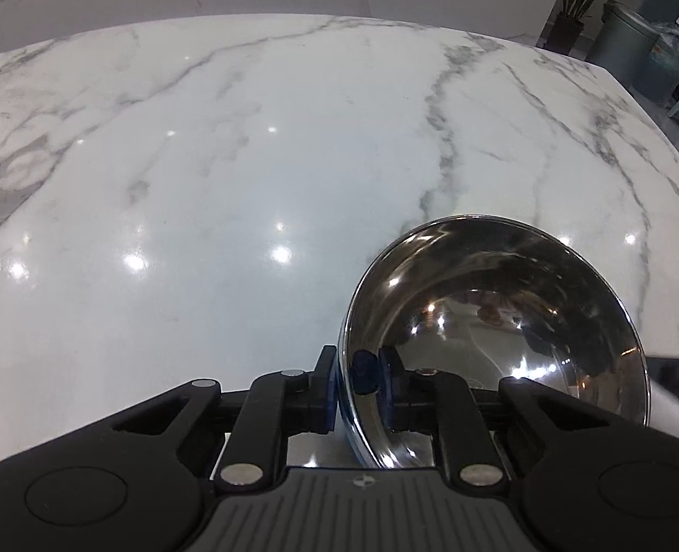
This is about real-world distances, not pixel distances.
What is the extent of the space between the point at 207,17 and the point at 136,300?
0.340 metres

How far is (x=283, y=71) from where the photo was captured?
0.314 metres

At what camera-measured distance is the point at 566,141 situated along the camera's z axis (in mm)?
330

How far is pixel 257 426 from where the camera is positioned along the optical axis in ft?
0.252

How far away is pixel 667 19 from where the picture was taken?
1240 mm

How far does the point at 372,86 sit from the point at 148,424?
1.037 ft

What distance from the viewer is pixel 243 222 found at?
0.225 meters

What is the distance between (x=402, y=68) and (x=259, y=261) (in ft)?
0.822

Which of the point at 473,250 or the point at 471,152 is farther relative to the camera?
the point at 471,152

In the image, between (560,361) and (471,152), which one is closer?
(560,361)

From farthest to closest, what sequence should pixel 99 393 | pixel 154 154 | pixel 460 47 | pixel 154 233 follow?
pixel 460 47 → pixel 154 154 → pixel 154 233 → pixel 99 393

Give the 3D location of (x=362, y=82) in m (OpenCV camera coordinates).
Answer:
(0.019, -0.165, 0.322)

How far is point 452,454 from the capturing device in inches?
2.58

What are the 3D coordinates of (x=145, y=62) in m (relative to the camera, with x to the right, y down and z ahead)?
(-0.179, -0.191, 0.304)

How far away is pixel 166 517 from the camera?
1.95 inches

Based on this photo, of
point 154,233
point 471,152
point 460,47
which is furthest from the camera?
point 460,47

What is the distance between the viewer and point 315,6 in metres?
1.107

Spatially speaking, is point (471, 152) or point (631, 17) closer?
point (471, 152)

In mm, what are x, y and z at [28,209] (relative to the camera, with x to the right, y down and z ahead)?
(-203, -40, 206)

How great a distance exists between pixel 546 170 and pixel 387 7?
115.9 cm

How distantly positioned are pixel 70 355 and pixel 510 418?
192mm

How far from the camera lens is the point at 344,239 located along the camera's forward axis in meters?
0.229

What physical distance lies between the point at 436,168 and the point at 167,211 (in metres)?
0.180
